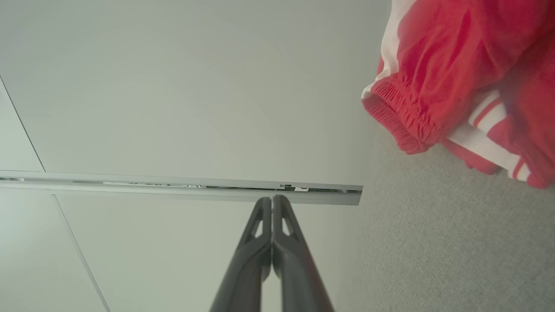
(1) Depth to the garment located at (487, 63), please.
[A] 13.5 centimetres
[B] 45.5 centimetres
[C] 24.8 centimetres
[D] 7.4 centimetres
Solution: [A]
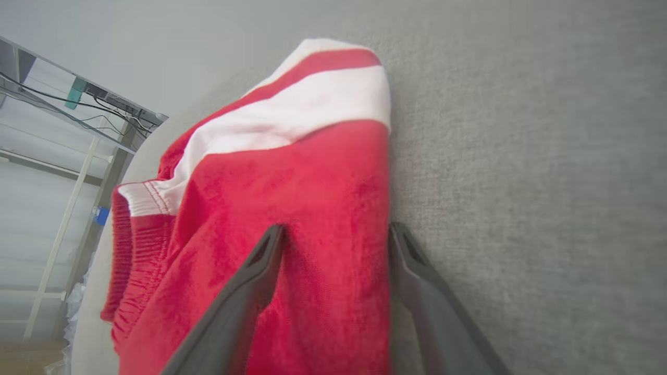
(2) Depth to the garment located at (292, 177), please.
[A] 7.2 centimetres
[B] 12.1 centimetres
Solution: [B]
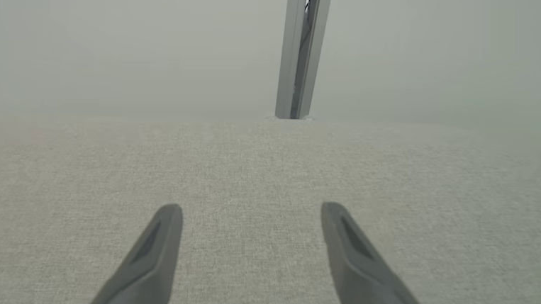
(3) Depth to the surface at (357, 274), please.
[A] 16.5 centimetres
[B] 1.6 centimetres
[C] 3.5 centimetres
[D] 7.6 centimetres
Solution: [D]
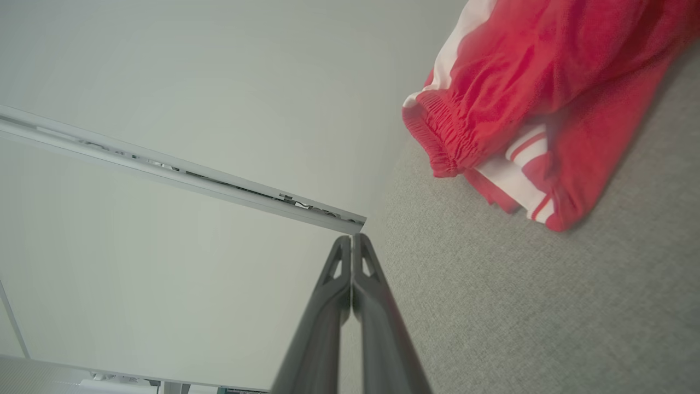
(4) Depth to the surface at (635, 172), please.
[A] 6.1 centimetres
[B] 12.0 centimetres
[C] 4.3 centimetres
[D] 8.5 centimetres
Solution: [B]
